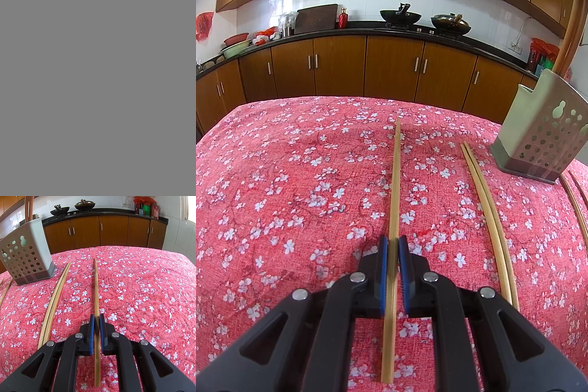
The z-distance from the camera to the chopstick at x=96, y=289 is 16.4 centimetres.
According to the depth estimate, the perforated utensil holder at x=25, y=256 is 14.3 centimetres from the camera.
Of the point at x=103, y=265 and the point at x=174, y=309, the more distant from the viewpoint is the point at x=103, y=265.
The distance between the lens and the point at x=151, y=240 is 119.7 centimetres.
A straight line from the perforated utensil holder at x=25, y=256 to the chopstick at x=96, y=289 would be 17.3 centimetres long.
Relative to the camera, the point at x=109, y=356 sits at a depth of 9.5 centimetres.
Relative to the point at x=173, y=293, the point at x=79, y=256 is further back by 10.5 centimetres.
